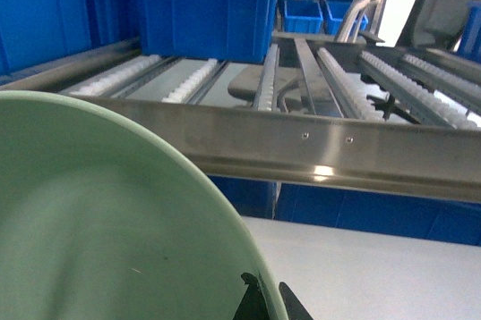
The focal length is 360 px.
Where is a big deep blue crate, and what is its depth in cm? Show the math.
Pixel: (221, 24)
Edge pixels: (141, 25), (272, 25)
Size in pixels = 272 - 141 = 131 px
Physical size ≈ 32.8 cm
Depth = focal length × physical size / size in pixels = 360 × 32.8 / 131 = 90.1 cm
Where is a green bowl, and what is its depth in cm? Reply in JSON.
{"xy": [96, 255], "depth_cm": 11.6}
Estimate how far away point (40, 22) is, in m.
0.67
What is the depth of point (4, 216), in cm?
10.5
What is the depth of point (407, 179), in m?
0.50
